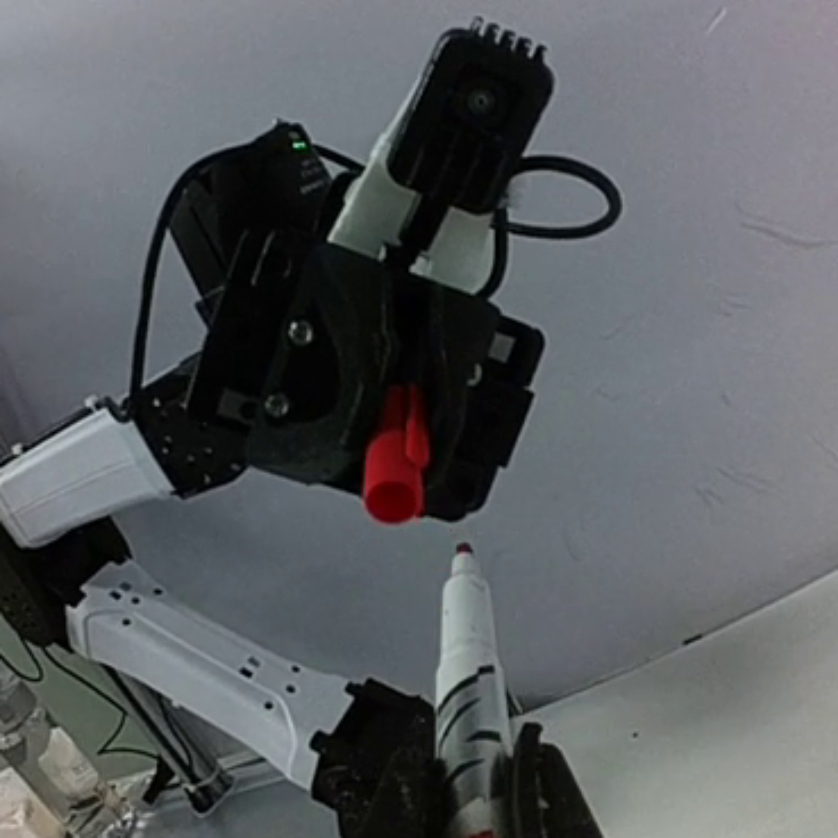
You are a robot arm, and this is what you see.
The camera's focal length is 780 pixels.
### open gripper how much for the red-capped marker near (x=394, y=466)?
Close to 13 mm.

